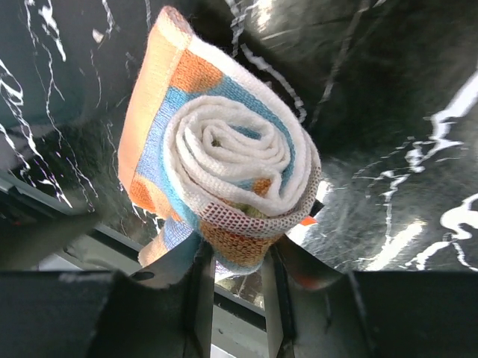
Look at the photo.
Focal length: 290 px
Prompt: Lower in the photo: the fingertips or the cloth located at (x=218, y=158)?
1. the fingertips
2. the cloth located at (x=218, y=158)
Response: 1.

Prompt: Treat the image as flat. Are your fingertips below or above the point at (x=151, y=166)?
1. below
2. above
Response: 1.

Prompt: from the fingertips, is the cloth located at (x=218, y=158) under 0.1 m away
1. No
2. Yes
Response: 2.

